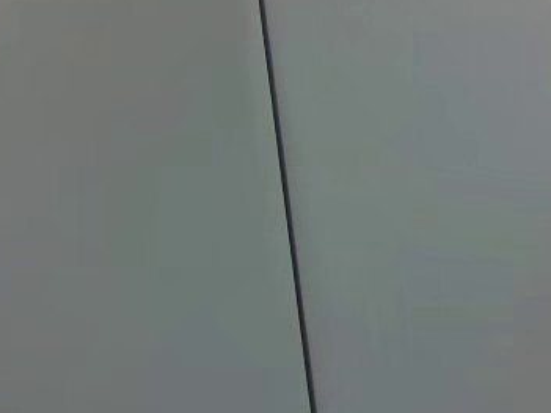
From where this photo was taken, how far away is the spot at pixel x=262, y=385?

The spot at pixel x=262, y=385 sits about 50 cm away.

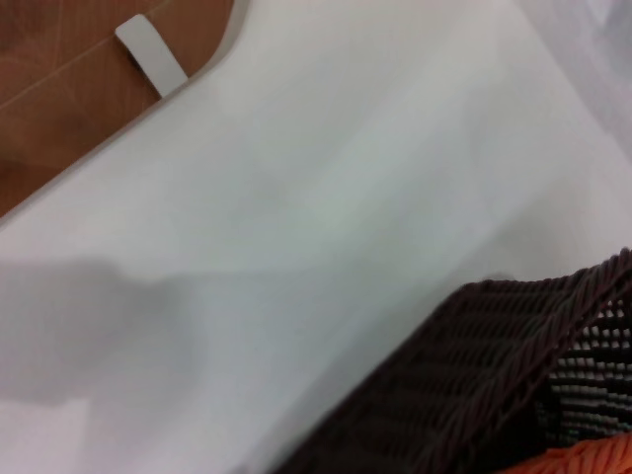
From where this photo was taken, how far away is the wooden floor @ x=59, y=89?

The wooden floor @ x=59, y=89 sits about 101 cm away.

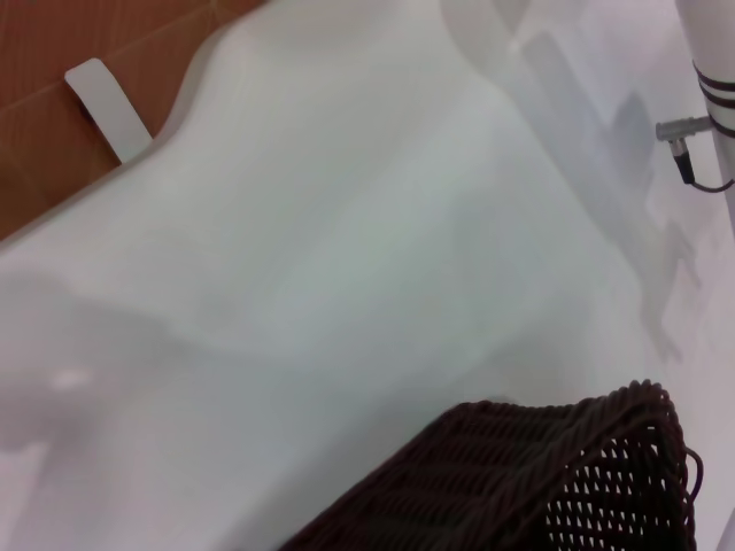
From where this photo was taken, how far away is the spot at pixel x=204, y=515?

The spot at pixel x=204, y=515 sits about 28 cm away.

